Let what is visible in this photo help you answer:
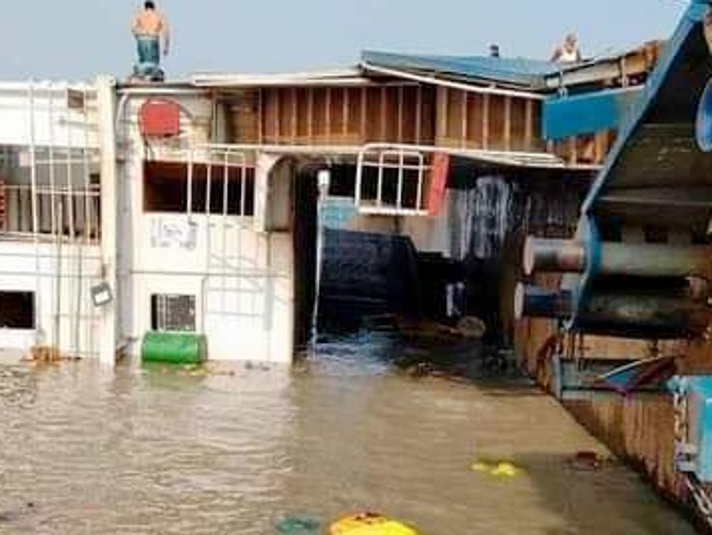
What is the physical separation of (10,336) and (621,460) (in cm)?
1101

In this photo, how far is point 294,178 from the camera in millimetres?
19455

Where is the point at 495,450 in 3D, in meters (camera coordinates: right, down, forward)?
(1.72, 2.25, 13.37)

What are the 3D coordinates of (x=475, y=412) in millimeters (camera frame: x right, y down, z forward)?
(1742, 2105, 15822)

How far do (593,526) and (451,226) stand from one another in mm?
19726

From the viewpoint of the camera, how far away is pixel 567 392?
8868 millimetres

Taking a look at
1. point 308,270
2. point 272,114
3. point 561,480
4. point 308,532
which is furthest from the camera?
point 308,270

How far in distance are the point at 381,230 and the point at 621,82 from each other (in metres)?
20.1

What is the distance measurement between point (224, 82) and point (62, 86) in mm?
2917

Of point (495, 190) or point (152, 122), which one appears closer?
point (152, 122)

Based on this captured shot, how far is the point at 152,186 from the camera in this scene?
1914 centimetres

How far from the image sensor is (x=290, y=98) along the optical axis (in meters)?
17.8

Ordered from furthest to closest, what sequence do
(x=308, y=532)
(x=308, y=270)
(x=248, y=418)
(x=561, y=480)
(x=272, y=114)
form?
(x=308, y=270) → (x=272, y=114) → (x=248, y=418) → (x=561, y=480) → (x=308, y=532)

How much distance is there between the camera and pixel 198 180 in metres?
19.3

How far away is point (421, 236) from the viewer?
103 feet

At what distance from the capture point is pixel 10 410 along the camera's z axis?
14.7 meters

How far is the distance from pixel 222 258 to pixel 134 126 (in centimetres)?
259

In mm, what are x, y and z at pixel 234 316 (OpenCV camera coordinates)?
(-2063, 841, 18838)

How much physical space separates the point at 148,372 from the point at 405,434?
17.7 ft

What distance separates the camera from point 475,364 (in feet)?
68.6

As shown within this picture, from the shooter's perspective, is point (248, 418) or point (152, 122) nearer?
point (248, 418)

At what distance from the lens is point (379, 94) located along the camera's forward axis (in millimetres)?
17139

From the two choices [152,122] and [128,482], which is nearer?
[128,482]
